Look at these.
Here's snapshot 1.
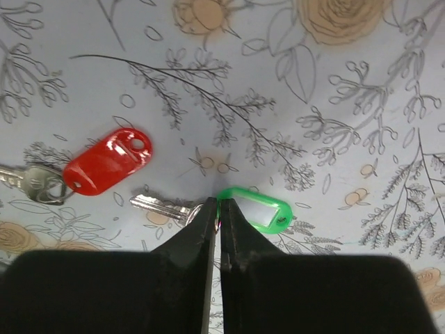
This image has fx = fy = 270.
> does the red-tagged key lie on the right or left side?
Left
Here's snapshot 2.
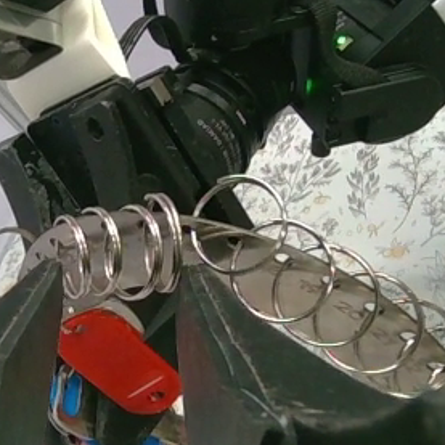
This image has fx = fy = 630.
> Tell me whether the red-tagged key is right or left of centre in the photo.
Left
